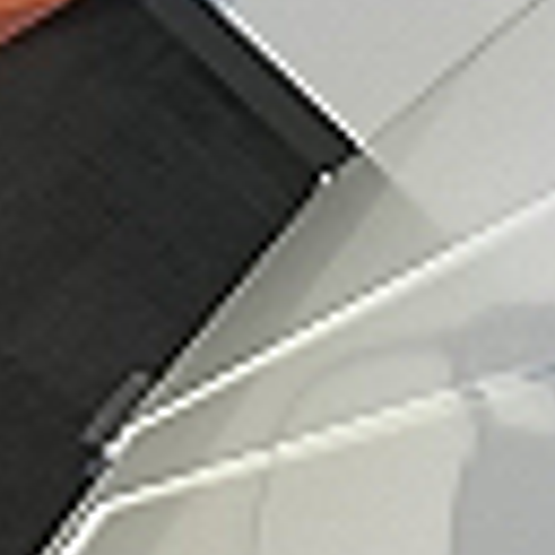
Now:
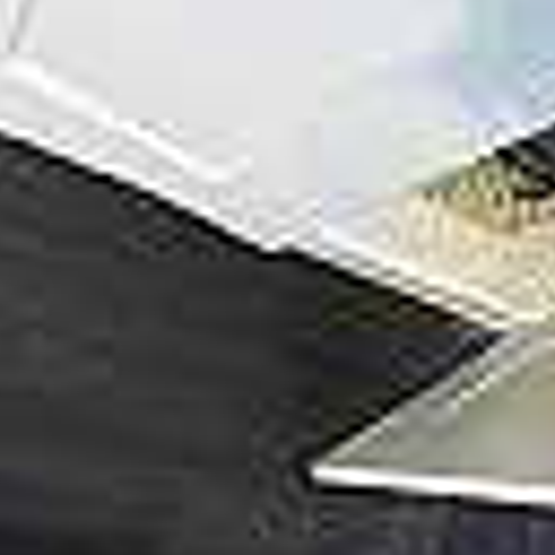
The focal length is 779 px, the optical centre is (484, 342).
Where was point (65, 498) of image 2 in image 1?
out of view
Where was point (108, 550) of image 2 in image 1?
out of view
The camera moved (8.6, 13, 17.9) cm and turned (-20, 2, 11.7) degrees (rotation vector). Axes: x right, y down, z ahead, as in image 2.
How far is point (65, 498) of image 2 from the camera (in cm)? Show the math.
In image 1: out of view, so can't triangulate
Estimated depth ≈ 78.5 cm
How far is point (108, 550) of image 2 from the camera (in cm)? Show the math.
In image 1: out of view, so can't triangulate
Estimated depth ≈ 80.5 cm
